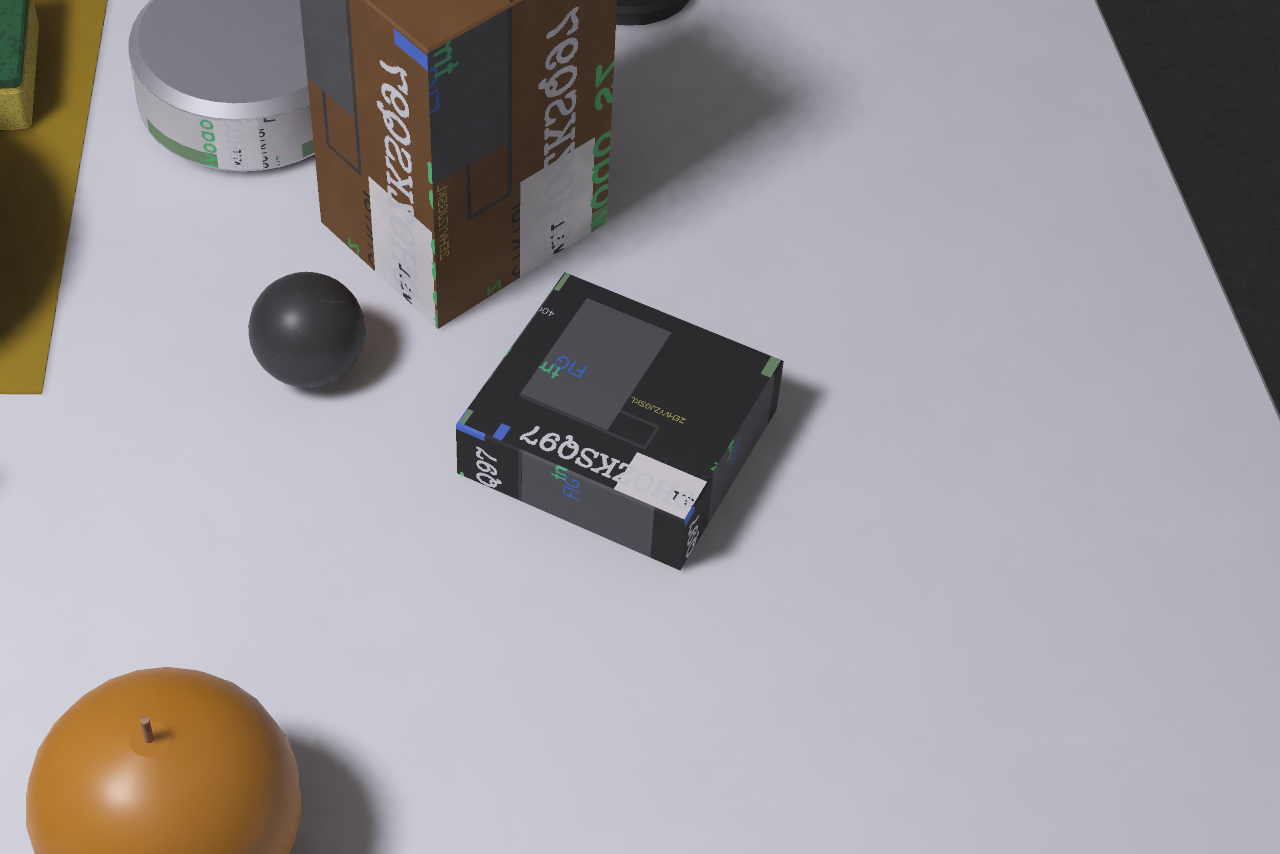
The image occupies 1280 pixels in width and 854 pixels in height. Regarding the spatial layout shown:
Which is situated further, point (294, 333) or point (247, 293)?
point (247, 293)

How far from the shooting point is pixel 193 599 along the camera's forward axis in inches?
28.41

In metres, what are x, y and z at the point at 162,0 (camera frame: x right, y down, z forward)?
(-0.180, -0.161, 0.845)

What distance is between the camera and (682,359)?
2.482 ft

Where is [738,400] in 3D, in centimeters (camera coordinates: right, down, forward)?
(3.3, -0.9, 74.7)

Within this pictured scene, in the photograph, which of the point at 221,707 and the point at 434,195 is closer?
the point at 221,707

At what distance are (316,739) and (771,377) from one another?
19.4cm

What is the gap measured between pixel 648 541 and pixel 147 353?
193 mm

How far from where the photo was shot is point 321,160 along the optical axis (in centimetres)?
79.6

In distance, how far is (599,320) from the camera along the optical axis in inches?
30.14

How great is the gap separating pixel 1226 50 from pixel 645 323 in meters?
1.480

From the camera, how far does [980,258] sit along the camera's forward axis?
2.723ft

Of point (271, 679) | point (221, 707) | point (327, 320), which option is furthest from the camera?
point (327, 320)

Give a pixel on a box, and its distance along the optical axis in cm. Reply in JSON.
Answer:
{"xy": [619, 419], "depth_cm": 73.9}

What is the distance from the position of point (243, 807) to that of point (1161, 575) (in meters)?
0.317

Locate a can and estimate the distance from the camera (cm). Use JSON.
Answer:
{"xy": [224, 81], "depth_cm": 82.0}

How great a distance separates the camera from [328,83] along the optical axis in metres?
0.758

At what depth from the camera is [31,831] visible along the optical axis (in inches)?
24.40

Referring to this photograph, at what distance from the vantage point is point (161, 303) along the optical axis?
0.798 m
